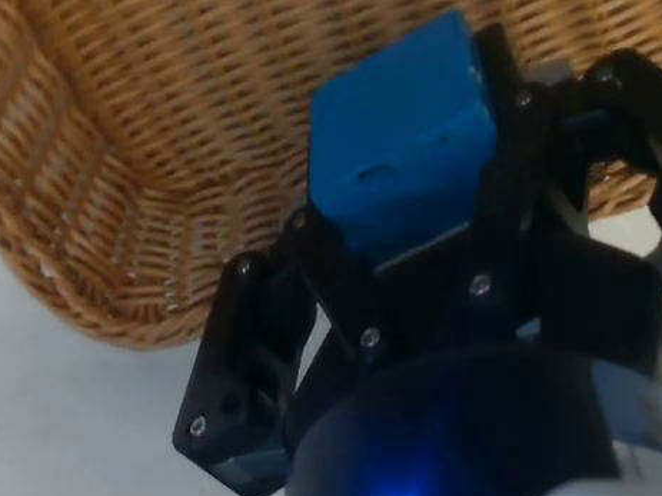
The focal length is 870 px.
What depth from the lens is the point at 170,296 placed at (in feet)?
1.029

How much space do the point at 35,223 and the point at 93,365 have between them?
140 mm

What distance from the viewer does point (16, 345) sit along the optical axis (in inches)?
15.93

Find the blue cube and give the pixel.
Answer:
[399, 146]

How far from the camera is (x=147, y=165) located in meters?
0.327

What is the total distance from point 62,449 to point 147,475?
47mm

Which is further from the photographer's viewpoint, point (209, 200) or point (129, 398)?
point (129, 398)

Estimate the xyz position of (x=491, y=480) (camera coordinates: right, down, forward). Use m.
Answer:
(0.020, 0.029, 0.108)

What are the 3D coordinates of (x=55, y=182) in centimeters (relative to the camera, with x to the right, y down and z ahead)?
(-9.5, -2.3, 30.0)

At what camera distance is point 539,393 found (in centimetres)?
11.5

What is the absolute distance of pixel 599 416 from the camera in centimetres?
11.1

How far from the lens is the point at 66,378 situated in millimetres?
419

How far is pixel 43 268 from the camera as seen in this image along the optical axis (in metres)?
0.295

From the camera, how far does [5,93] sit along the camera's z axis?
284 millimetres

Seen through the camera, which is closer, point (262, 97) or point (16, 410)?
point (262, 97)

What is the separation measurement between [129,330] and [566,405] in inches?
8.64

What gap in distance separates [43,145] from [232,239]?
73 millimetres

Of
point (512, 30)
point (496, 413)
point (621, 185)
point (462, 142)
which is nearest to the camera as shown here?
point (496, 413)
